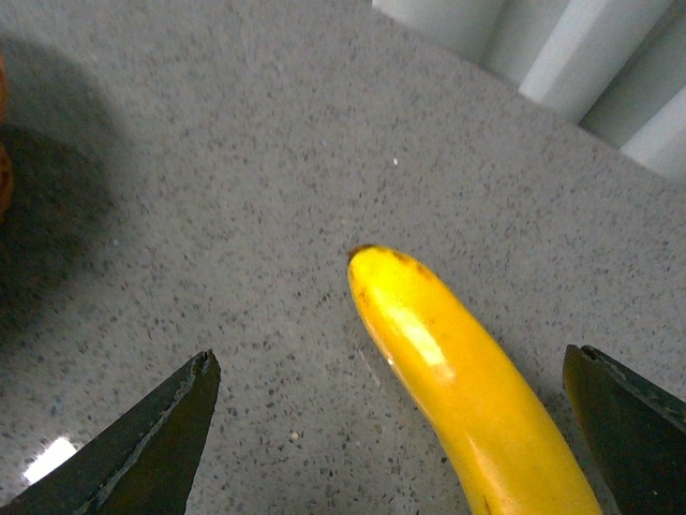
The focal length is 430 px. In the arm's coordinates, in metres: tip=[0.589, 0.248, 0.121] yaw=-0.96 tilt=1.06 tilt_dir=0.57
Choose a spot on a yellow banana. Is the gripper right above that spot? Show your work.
Yellow banana: at (512, 461)
Spot straight below the gripper: (344, 422)
Gap right in the picture ≈ 0.051 m
Gap up in the picture ≈ -0.018 m
Picture right, in the arm's axes = (cos(yaw), sin(yaw)) = (cos(-0.96), sin(-0.96)) = (0.574, -0.819)
Picture up, in the arm's axes = (-sin(yaw), cos(yaw)) = (0.819, 0.574)
Move = gap right × picture right + gap up × picture up = 0.051 × (0.574, -0.819) + (-0.018) × (0.819, 0.574) = (0.015, -0.052) m
New position = tip + move = (0.589, 0.248) + (0.015, -0.052) = (0.604, 0.196) m
Distance to move = √(0.015² + (-0.052)²) = 0.054 m
Lined up (within 0.02 m)? 0.054 ≥ 0.02, so no
